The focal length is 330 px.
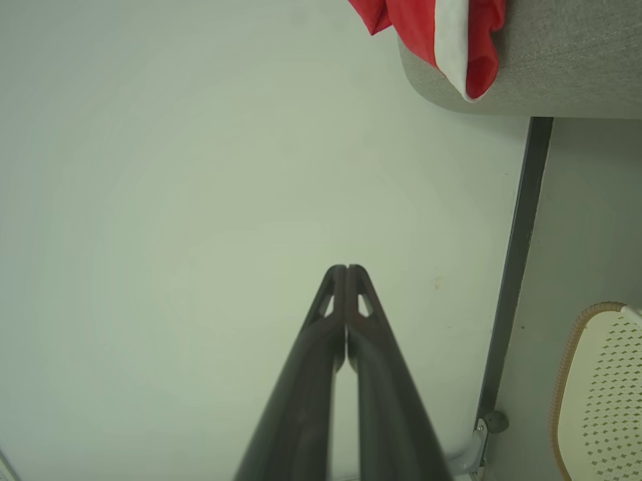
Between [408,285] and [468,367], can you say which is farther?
[468,367]

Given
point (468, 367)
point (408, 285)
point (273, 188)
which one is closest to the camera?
point (273, 188)

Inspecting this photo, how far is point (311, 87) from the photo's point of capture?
55.9 cm

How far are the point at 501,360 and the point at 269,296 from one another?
0.624 m

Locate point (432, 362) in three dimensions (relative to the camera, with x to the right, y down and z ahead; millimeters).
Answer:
(285, 314, 803)

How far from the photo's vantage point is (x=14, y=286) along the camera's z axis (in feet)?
2.093

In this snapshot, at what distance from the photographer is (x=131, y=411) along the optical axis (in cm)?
78.0

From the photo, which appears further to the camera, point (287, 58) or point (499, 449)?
point (499, 449)

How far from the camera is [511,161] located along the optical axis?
618mm

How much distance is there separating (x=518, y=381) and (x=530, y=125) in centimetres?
60.3

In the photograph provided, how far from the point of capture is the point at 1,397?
28.76 inches

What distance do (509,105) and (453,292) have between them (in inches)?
19.99

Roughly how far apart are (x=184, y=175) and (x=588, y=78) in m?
0.571

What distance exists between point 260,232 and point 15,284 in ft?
1.471

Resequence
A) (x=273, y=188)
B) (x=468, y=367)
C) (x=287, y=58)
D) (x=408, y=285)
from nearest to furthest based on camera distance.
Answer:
(x=287, y=58), (x=273, y=188), (x=408, y=285), (x=468, y=367)

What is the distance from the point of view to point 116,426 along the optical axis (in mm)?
792

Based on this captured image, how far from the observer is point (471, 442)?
877 mm

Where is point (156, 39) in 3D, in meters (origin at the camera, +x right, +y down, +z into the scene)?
(-0.237, -0.291, 0.519)

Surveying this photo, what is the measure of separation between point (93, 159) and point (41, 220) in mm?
147

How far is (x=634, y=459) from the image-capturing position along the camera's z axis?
394 mm

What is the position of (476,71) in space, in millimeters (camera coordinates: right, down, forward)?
(110, -121, 230)

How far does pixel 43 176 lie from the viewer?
57.7 cm

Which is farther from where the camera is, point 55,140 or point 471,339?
point 471,339
